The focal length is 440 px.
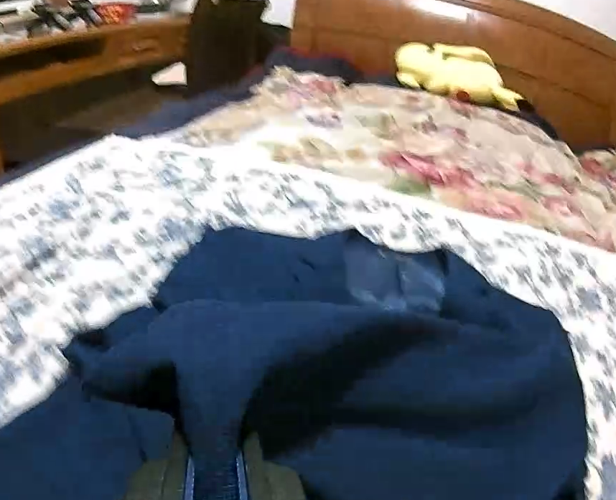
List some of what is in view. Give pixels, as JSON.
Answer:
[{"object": "jacket", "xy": [397, 403]}]

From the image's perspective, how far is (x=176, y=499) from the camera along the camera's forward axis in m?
0.07

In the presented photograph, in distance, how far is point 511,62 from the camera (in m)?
1.55

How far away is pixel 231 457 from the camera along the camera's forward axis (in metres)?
0.10

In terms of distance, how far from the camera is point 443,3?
1.63m

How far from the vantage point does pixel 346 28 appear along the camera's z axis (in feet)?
5.92

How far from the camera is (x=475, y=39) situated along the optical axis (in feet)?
5.24
